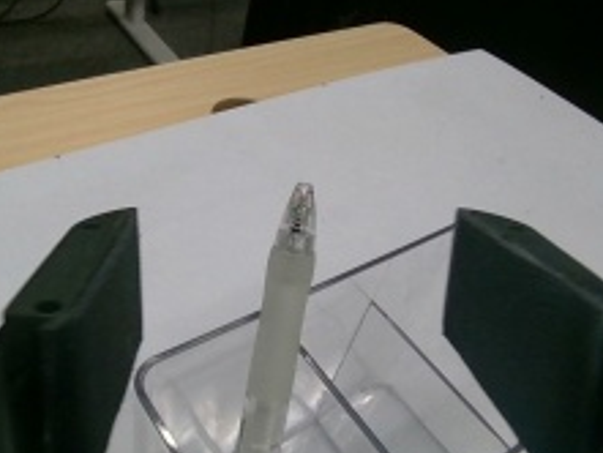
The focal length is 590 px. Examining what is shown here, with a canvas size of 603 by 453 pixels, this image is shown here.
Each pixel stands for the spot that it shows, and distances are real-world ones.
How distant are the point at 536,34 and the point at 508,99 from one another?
0.45 meters

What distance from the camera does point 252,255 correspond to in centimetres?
30.2

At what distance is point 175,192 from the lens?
324 millimetres

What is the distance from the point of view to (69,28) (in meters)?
1.65

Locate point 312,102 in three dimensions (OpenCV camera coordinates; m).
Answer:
(0.007, -0.086, 0.416)

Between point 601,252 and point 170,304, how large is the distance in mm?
260

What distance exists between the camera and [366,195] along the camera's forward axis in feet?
1.17

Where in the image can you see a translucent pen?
(274, 342)

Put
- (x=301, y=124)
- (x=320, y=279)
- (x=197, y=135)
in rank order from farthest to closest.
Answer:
(x=301, y=124), (x=197, y=135), (x=320, y=279)

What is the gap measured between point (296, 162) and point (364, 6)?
892 mm

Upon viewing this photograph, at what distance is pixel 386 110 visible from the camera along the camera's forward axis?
429 mm

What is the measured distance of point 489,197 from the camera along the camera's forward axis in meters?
0.38

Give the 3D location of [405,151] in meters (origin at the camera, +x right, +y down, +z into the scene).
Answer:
(0.067, -0.049, 0.398)

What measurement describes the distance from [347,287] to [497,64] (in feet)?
1.37

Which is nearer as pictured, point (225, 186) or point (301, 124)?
point (225, 186)

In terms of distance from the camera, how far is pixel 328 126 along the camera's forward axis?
0.40m

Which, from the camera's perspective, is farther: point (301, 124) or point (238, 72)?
point (238, 72)

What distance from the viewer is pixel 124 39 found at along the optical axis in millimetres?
1668
